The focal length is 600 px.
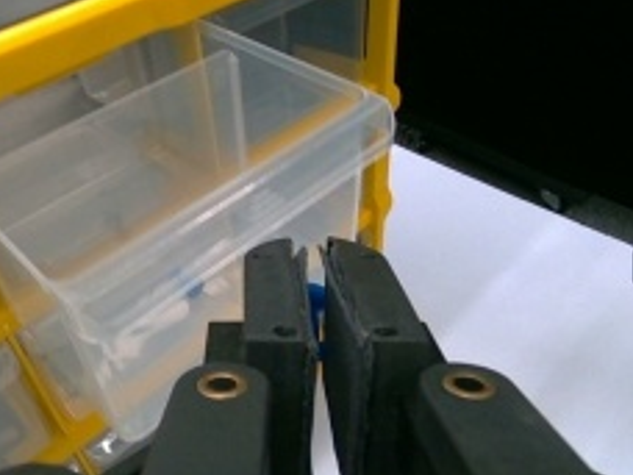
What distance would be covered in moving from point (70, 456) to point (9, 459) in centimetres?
3.4

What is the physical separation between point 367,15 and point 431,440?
301 mm

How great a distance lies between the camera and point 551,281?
0.529 m

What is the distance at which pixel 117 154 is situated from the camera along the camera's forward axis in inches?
8.40

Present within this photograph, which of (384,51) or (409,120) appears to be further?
(409,120)

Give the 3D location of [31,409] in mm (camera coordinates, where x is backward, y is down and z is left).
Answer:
(-271, 82, 135)

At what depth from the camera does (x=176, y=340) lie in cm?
18.6

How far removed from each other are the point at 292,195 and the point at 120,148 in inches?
3.13

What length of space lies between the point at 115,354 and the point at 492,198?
509 mm

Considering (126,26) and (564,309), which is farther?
(564,309)

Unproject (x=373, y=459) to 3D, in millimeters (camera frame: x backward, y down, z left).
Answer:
(-82, 30, -7)

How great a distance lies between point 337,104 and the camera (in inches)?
8.23

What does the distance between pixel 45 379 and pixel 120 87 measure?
139 mm

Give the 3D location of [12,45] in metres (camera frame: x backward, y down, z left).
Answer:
(-0.189, -0.063, 0.100)

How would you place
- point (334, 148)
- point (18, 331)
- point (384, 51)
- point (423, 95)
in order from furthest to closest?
point (423, 95)
point (384, 51)
point (18, 331)
point (334, 148)

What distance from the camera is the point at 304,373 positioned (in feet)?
0.258

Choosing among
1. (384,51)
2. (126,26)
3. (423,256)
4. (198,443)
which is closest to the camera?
(198,443)

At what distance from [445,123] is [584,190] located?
35.0 cm

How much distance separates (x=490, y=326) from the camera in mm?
496

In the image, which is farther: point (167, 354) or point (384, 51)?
point (384, 51)

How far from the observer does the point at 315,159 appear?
6.88 inches

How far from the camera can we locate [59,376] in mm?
274

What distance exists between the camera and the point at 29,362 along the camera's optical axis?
0.253 metres
